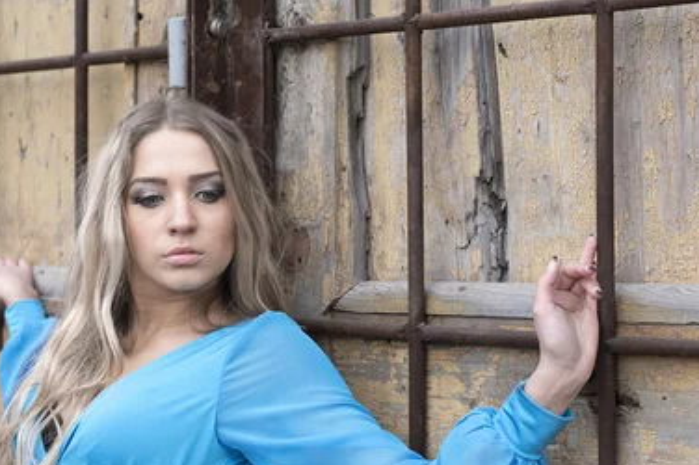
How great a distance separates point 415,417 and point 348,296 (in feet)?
0.63

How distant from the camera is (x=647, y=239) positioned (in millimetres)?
1505

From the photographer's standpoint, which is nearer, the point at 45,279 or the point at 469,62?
the point at 469,62

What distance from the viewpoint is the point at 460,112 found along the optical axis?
166 cm

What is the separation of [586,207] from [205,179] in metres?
0.46

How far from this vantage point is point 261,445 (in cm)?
155

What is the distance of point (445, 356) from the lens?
1645 mm

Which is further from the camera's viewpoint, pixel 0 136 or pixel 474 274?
pixel 0 136

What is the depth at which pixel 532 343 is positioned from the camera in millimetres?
1528

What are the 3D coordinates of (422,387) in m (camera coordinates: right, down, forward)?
(0.09, 0.19, 1.64)

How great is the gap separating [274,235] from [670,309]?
1.82 feet

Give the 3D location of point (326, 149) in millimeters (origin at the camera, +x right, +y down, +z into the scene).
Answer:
(-31, -109, 1767)

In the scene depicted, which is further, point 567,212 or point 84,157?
point 84,157

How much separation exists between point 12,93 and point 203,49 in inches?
19.0

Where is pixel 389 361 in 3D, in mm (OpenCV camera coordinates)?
(51, 165, 1703)

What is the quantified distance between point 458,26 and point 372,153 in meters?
0.22

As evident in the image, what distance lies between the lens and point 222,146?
1.66 meters

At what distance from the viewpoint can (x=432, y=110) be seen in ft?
5.50

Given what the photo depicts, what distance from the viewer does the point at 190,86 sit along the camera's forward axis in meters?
1.82

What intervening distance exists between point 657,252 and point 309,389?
43 centimetres

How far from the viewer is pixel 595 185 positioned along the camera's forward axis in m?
1.52
